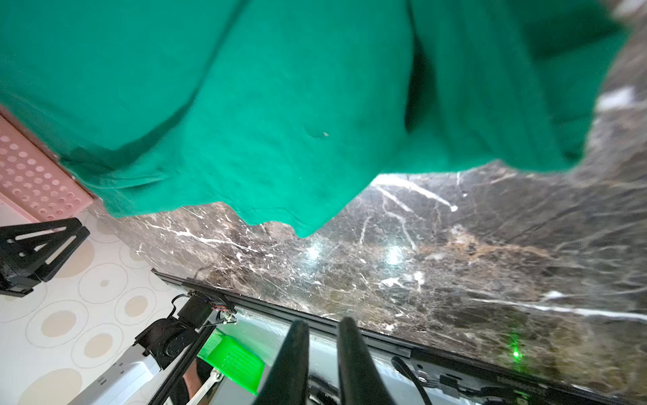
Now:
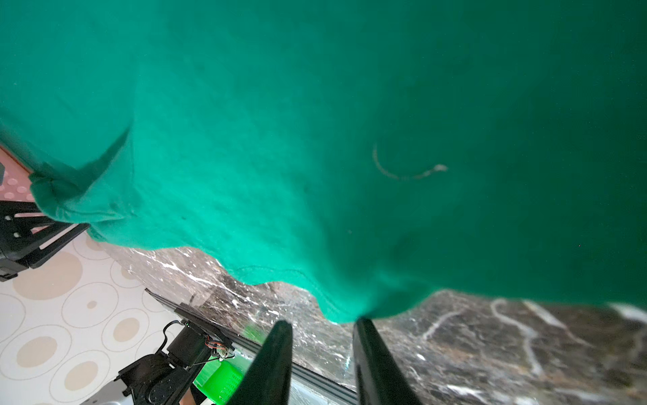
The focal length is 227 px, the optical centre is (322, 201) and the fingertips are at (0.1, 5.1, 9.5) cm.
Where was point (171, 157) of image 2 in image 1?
[208, 132]
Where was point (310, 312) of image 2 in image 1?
[294, 245]
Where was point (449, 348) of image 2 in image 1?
[374, 247]
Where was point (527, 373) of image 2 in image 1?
[411, 250]
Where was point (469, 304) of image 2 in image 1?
[374, 209]
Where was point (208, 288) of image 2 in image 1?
[216, 248]
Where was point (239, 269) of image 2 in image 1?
[244, 211]
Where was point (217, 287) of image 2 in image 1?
[225, 243]
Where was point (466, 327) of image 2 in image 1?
[377, 226]
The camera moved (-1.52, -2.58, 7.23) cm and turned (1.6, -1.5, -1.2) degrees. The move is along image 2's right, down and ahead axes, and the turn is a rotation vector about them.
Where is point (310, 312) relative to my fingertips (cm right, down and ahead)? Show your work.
In image 1: (294, 245)
Lens distortion: small
Without the rotation = (294, 245) rotated by (-1.6, 1.5, 1.2) degrees = (299, 251)
Parallax in y = 251 - 312 = -61 px
Pixels from centre = 251 - 201 = 50 px
Depth = (focal length * move down - pixels from centre * move ahead) / parallax = (227 * (-2.58) - 50 * 7.23) / (-61) = (-585.66 - 361.5) / (-61) = -947.16 / (-61) = 15.5 cm
Right of the camera: about -0.8 cm
Down from the camera: about 7.0 cm
From the fingertips = (right, down, depth) - fingertips = (-0.8, 7.0, 15.5) - (0.1, 5.1, 9.5) = (-0.9, 1.9, 6.0) cm
Is that point where the fingertips would close? no
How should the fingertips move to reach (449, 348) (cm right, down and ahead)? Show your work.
In image 1: (374, 247)
Lens distortion: small
Without the rotation = (374, 247) rotated by (-1.6, 1.5, 1.2) degrees = (380, 255)
Parallax in y = 255 - 348 = -93 px
Pixels from centre = 255 - 201 = 54 px
Depth = (focal length * move down - pixels from centre * move ahead) / parallax = (227 * (-2.58) - 54 * 7.23) / (-93) = (-585.66 - 390.42) / (-93) = -976.08 / (-93) = 10.5 cm
Right of the camera: about 5.9 cm
Down from the camera: about 6.4 cm
From the fingertips = (right, down, depth) - fingertips = (5.9, 6.4, 10.5) - (0.1, 5.1, 9.5) = (5.8, 1.3, 1.0) cm
Is that point where the fingertips would close? no
